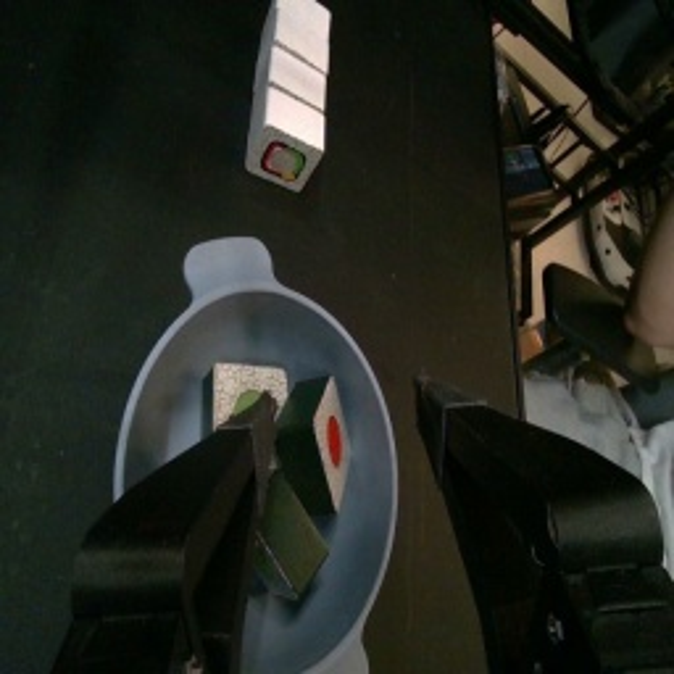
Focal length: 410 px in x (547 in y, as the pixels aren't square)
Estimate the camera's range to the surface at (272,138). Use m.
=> around 0.238 m
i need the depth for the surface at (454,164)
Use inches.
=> around 14.2 in
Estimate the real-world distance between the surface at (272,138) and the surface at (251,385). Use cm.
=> around 11.2 cm
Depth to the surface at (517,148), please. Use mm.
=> around 746 mm
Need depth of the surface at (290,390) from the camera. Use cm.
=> around 21.3 cm
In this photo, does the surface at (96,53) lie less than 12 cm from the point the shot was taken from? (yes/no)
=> no
